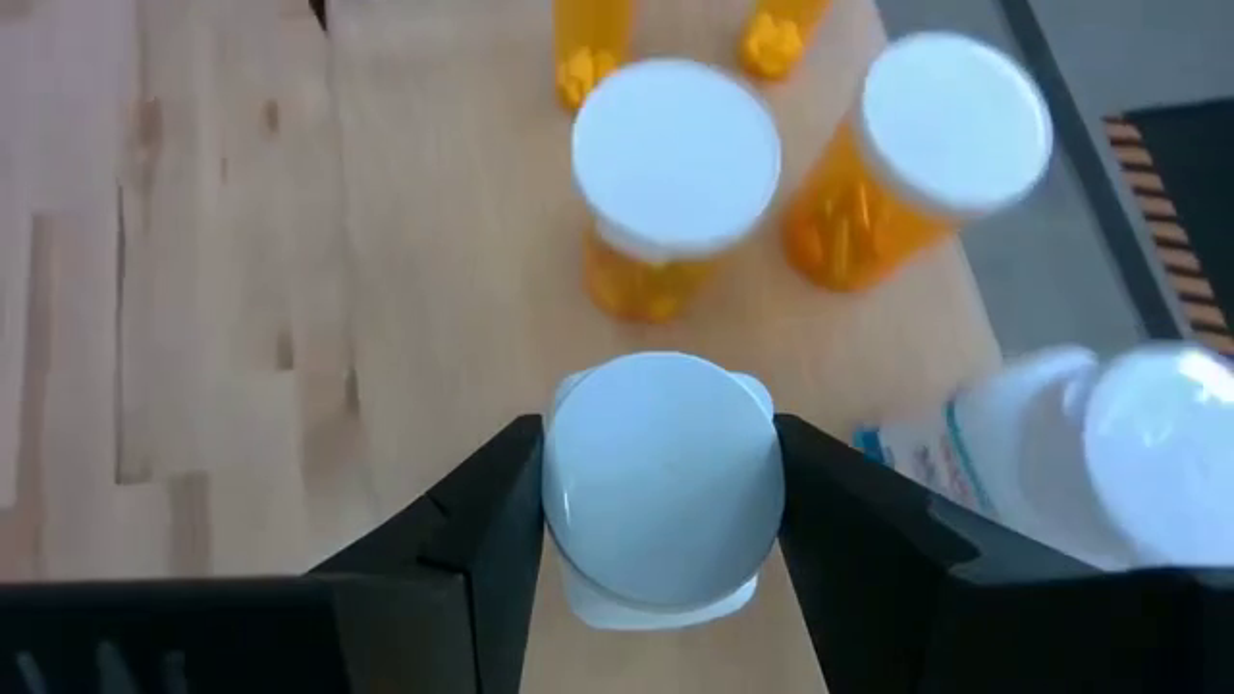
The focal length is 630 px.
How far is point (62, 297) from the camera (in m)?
0.32
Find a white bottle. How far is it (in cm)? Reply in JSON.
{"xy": [1082, 446], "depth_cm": 10.6}
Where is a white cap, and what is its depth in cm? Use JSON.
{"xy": [675, 151], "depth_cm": 13.2}
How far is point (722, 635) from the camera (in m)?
0.17
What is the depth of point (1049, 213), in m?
1.37
